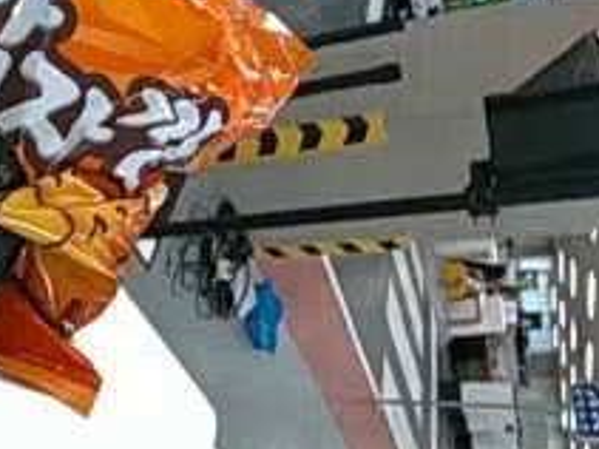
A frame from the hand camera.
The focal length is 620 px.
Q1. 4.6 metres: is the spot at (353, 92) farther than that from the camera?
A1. No

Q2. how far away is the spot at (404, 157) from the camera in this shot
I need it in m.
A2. 2.52 metres

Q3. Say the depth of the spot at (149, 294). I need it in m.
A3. 2.19 metres

